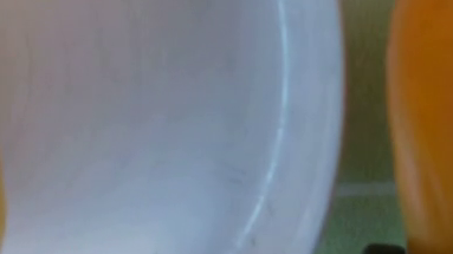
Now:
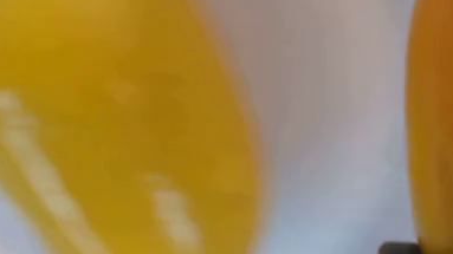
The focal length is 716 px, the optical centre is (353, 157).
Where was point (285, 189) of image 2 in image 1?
[45, 191]
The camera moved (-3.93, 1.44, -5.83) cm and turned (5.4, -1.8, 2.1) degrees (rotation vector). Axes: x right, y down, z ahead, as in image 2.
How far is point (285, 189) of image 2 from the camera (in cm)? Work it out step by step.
Match in image 1: (45, 191)
Lens distortion: small
Corrected for the turn = (45, 191) rotated by (-5.4, 1.8, -2.1) degrees = (71, 269)
Disparity in x = 71 - 285 = -214 px
Pixels from centre = 71 - 353 = -282 px
Depth = (focal length * move right - pixels from centre * move ahead) / disparity = (716 * (-3.93) - (-282) * (-5.83)) / (-214) = (-2813.88 - 1644.06) / (-214) = -4457.94 / (-214) = 20.8 cm
